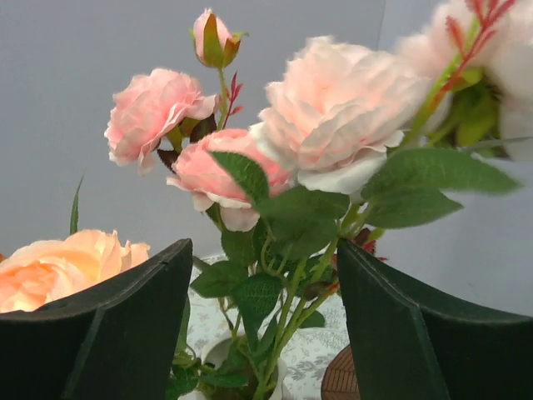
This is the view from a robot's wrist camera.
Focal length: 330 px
Q1. Given the gripper's current pointing direction, how far ahead of the fingertips is the pink rose at <201, 177>?
a. 82 millimeters
b. 42 millimeters
A1. b

Q2. Is the robot's tool lined up with the pink rose at <201, 177>, allowing 20 millimeters of error?
a. No
b. Yes
A2. a

Q3. If the gripper were to line up with the vase at <215, 352>, would it shift left or right?
a. right
b. left
A3. b

